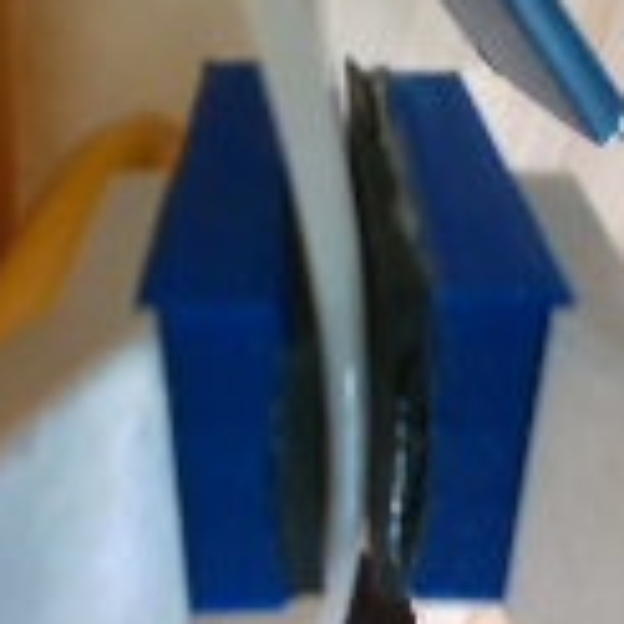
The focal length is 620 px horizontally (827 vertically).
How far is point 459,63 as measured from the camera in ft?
1.382

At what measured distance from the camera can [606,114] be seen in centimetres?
28.7

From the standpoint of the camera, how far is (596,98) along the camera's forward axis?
0.285 meters

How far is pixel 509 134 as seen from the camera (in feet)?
1.443

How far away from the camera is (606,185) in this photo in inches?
18.11

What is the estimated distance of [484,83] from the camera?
1.403 feet

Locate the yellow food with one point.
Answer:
[58,256]

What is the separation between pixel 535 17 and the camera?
0.891 feet

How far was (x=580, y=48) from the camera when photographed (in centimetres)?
28.2
